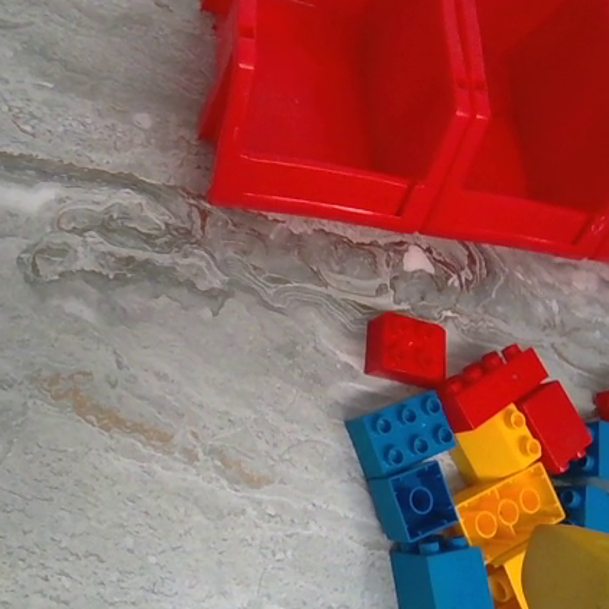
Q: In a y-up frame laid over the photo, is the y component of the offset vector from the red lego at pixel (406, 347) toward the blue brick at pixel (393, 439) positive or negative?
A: negative
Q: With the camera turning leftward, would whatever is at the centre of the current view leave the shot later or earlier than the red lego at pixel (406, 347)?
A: later
